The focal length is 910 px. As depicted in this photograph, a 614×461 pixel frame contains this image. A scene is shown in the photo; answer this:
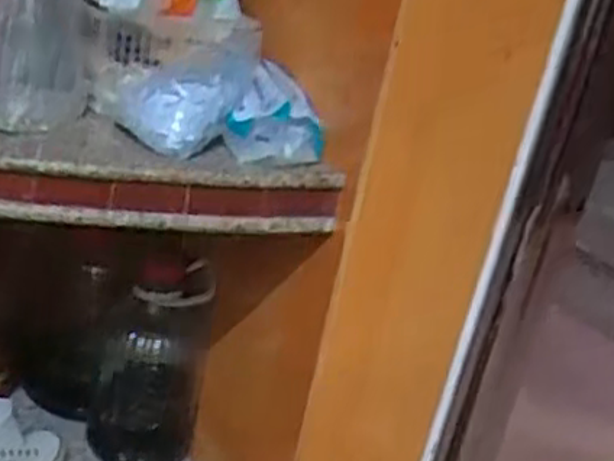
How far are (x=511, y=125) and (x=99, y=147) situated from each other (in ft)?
1.394

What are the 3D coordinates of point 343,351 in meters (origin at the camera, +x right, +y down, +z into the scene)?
(0.040, 0.137, 1.052)

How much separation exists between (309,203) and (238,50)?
173 mm

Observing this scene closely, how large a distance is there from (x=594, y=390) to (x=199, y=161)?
1220mm

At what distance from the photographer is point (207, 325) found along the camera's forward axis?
1240 millimetres

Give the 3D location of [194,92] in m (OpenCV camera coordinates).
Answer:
(-0.116, -0.139, 0.949)

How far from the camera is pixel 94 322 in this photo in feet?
4.595

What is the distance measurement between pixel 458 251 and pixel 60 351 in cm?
66.5

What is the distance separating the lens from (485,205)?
106.3cm

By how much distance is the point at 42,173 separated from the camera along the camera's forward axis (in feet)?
2.879

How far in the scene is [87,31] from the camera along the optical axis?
1.037 meters

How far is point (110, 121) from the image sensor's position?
1041 mm

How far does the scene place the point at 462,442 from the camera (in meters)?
1.184

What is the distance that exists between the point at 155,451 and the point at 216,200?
0.565m

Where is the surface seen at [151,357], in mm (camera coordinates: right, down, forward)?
(-220, 178, 1278)

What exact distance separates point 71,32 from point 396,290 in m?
0.461

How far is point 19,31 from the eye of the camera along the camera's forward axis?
0.991 metres

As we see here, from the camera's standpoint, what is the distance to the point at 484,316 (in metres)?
1.077
